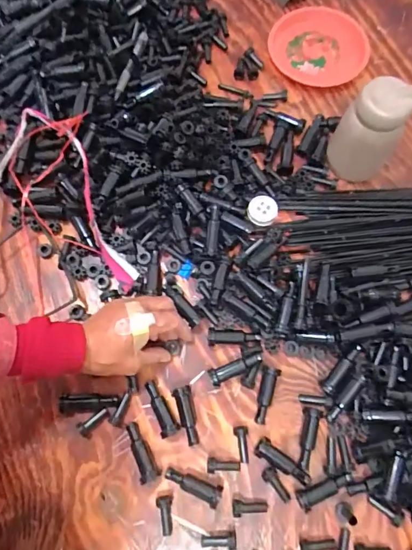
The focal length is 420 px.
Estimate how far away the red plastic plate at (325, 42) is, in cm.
68.9
